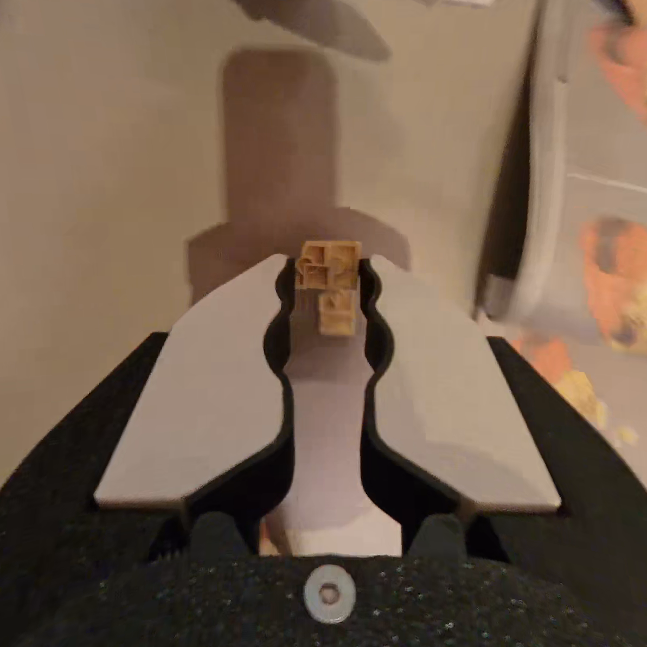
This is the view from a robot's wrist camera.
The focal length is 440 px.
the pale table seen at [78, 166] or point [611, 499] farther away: the pale table seen at [78, 166]
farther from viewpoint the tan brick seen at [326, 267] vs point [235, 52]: point [235, 52]
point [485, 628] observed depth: 2 in
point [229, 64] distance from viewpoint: 7 in
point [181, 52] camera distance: 7 in
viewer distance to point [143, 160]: 7 in
